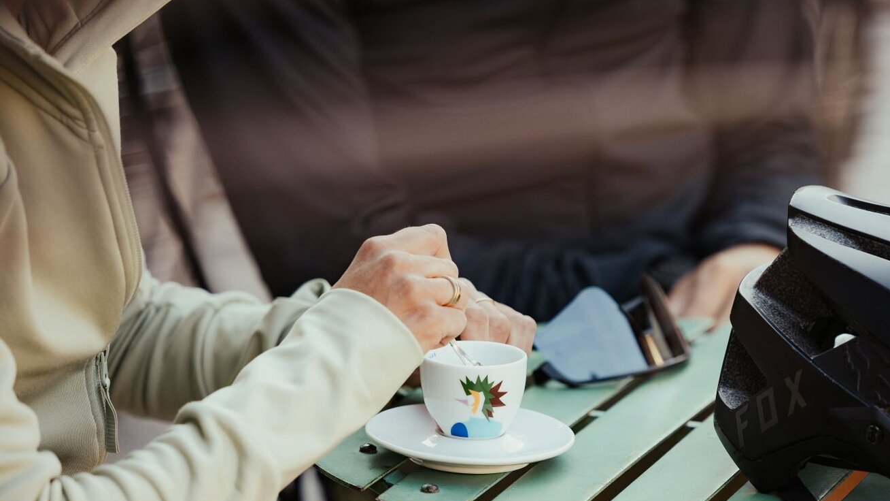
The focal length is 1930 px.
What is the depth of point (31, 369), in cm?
102.1
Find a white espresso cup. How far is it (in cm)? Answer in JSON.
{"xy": [473, 389], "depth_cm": 113.3}
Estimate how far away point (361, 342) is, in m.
1.018
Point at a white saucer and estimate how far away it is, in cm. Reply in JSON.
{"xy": [465, 451], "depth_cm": 113.7}
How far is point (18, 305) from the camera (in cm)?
99.3
